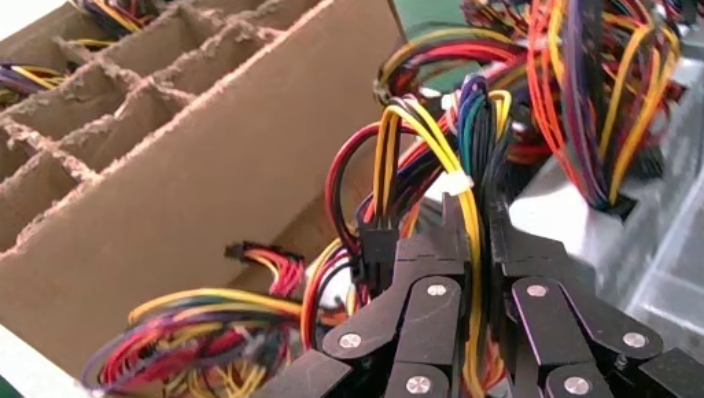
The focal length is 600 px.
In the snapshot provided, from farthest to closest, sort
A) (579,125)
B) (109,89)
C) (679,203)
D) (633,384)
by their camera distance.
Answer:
(109,89), (679,203), (579,125), (633,384)

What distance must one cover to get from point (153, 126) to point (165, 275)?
0.437 feet

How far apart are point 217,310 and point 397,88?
8.85 inches

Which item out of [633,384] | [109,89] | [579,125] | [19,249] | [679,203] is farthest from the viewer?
[109,89]

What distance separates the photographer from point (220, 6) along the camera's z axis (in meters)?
0.622

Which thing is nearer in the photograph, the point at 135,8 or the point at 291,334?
the point at 291,334

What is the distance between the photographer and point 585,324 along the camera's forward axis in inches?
4.00

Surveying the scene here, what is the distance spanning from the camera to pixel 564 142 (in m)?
0.305

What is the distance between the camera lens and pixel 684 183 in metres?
0.454

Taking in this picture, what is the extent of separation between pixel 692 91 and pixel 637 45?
0.411ft

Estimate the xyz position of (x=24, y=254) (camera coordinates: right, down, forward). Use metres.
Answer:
(-0.197, 0.034, 0.393)

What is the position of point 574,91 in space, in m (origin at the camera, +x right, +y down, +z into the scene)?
(0.113, -0.055, 0.291)

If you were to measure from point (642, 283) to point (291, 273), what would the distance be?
0.894 ft

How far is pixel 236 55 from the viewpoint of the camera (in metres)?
0.551

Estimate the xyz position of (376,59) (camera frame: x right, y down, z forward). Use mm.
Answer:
(24, -125, 544)

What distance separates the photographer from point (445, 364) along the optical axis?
0.094 m

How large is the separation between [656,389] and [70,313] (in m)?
0.410

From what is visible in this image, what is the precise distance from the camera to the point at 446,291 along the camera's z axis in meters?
0.115

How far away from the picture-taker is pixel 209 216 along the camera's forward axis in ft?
1.548

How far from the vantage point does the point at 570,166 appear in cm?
31.2

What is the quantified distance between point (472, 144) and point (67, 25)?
57.4 cm

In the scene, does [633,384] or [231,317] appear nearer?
[633,384]

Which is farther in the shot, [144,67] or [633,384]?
[144,67]
